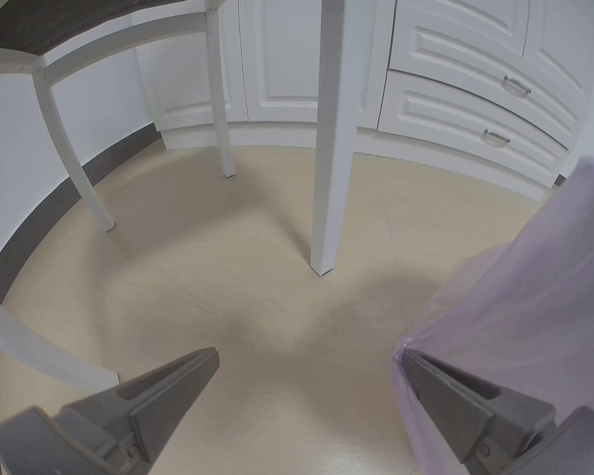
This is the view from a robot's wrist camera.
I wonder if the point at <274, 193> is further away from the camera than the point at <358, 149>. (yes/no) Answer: no
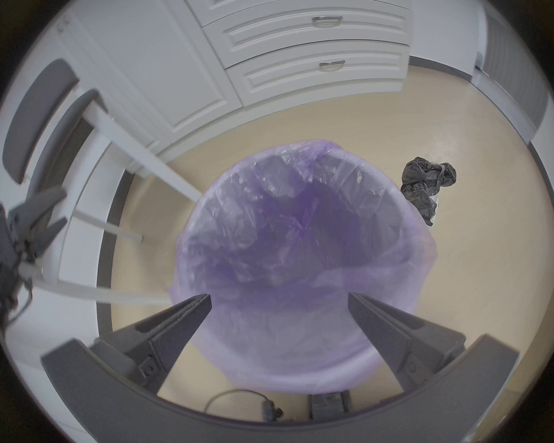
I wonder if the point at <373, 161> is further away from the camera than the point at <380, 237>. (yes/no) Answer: yes
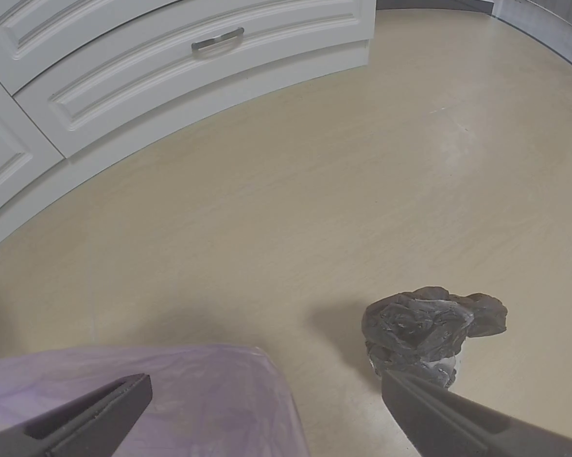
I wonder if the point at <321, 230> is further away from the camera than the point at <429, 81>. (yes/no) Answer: no
